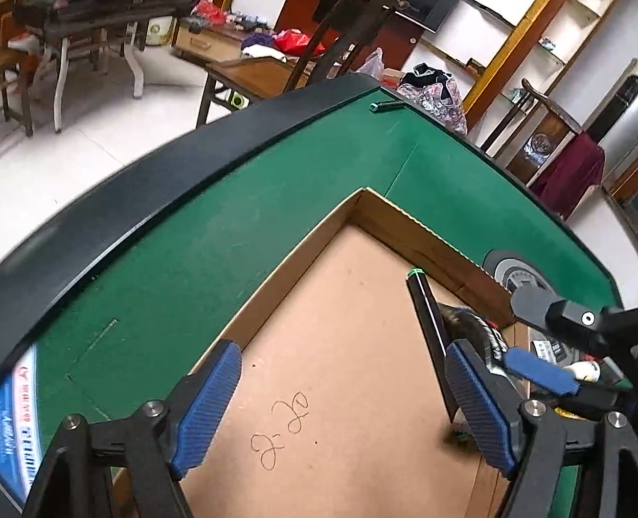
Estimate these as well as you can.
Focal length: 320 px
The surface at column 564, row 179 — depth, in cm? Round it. 95 centimeters or so.
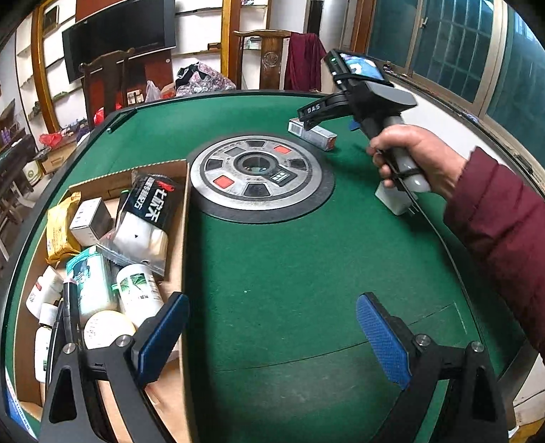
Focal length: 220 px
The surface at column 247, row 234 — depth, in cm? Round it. 22 centimeters or so.
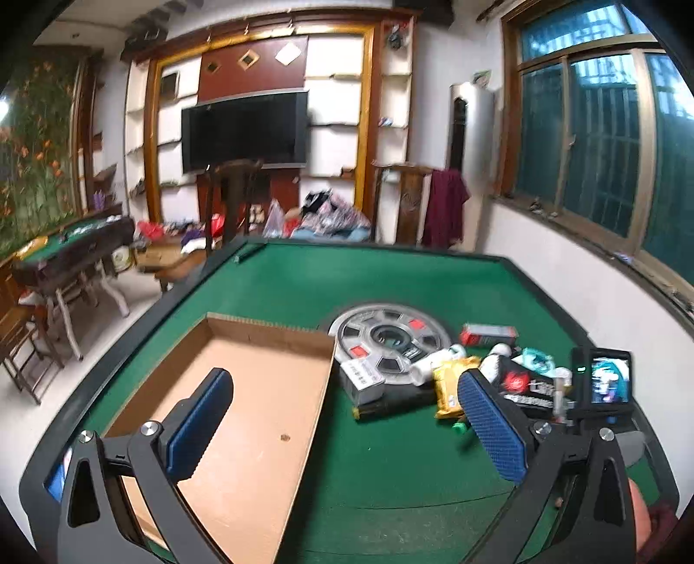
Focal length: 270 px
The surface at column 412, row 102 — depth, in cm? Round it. 167 centimeters or so.
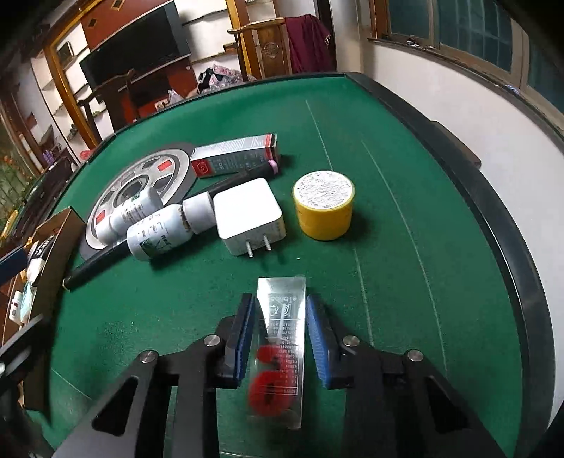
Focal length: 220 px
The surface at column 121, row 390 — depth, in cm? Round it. 5 centimeters or so.
